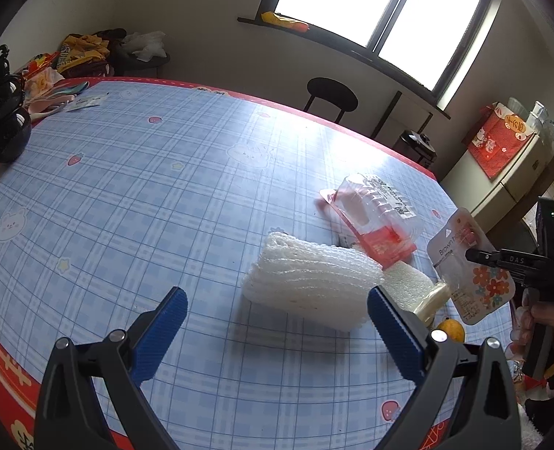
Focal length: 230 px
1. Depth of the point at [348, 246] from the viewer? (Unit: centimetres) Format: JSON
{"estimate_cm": 26.0}
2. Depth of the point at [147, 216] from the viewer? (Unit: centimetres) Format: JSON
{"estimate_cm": 21.7}
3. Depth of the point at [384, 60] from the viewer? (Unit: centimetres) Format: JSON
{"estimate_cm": 107.3}
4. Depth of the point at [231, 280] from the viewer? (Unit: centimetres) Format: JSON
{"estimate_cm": 20.6}
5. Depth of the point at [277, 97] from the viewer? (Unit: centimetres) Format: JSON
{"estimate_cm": 117.9}
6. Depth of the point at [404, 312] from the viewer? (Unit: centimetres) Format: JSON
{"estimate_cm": 7.9}
